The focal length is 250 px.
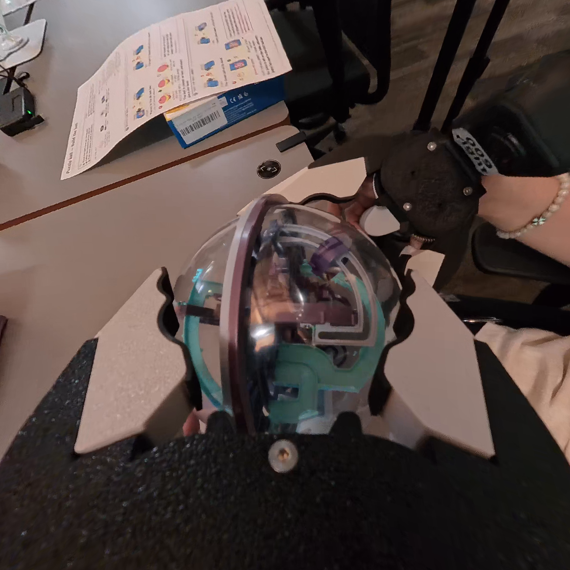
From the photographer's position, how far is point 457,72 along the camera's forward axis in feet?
4.601

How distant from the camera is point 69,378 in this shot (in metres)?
0.069

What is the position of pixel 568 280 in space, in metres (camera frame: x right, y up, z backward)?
(0.321, 0.005, -0.278)

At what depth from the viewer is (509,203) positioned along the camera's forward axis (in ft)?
0.720

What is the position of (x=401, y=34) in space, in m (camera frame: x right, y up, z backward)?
(0.753, 1.639, -1.614)

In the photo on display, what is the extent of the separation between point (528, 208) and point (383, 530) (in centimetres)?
29.1

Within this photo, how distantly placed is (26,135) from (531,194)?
828 mm

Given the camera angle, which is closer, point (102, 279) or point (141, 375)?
point (141, 375)

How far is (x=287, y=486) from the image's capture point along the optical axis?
0.045m

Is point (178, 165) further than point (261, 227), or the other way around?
point (178, 165)

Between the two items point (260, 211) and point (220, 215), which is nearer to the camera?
point (260, 211)

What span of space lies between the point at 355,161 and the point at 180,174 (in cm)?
30.3

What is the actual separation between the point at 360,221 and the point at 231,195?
0.650ft

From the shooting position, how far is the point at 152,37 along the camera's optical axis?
18.33 inches

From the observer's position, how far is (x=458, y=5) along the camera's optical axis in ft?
1.190

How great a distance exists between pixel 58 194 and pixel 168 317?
0.493m

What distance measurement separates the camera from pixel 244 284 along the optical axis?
9.9 cm

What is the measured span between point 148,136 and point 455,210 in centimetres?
49.2

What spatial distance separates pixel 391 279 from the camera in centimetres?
13.5

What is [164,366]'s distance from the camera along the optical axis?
7.3 cm

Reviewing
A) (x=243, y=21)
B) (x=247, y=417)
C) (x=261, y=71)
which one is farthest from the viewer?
(x=243, y=21)

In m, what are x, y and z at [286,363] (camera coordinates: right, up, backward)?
(0.000, -0.035, -0.109)

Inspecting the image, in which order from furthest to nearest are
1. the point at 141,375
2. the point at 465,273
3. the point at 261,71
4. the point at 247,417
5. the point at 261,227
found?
the point at 465,273
the point at 261,71
the point at 261,227
the point at 247,417
the point at 141,375
